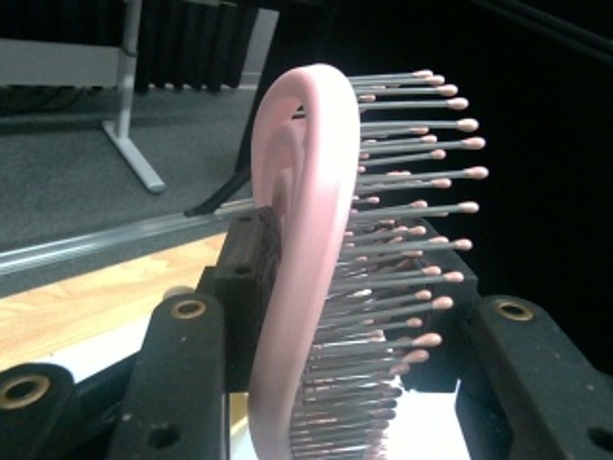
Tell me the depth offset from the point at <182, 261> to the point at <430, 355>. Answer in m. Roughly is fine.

-0.45 m

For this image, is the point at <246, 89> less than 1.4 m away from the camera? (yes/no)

No

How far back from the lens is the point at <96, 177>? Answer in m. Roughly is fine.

1.53 m

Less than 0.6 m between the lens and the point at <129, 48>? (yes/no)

No

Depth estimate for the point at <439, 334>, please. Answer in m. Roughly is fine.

0.08 m

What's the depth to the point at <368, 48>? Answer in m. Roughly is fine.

1.02 m

